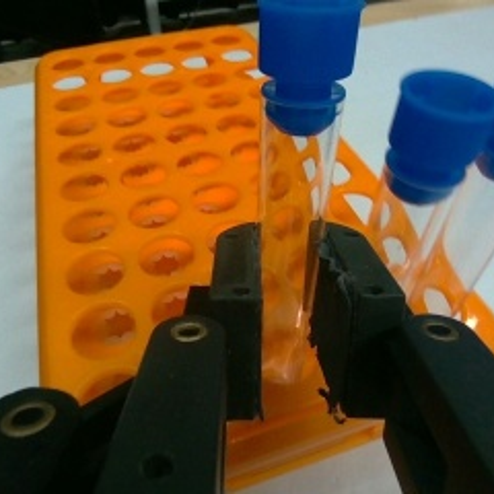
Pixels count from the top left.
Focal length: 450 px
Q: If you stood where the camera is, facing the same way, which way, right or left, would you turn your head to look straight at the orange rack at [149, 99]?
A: left
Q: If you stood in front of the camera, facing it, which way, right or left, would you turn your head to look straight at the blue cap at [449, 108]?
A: left
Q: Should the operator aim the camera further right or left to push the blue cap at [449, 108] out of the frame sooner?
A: left
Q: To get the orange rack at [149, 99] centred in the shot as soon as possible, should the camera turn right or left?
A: left
